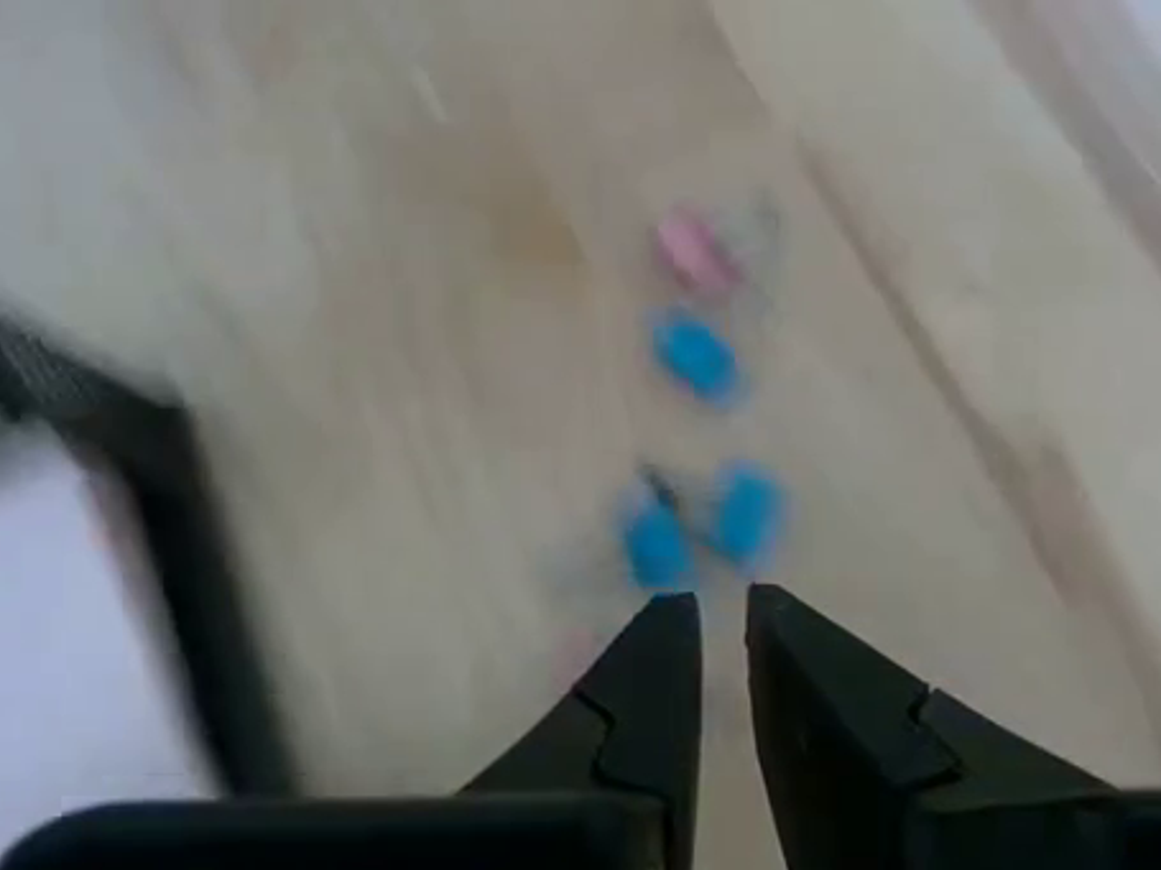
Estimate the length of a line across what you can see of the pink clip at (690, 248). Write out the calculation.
Physical size ≈ 1.9 cm
Edge pixels: (669, 214), (720, 296)
Apparent size = √((720 - 669)² + (296 - 214)²) = 97 px
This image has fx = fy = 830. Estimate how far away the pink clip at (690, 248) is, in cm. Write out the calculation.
Distance from the camera = focal length × physical size / apparent size = 830 × 1.9 / 97 = 16.3 cm
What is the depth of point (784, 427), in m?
0.150
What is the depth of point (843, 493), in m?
0.146
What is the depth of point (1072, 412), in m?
0.147
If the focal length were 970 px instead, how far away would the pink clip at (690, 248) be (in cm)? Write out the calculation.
Distance from the camera = focal length × physical size / apparent size = 970 × 1.9 / 97 = 19.0 cm
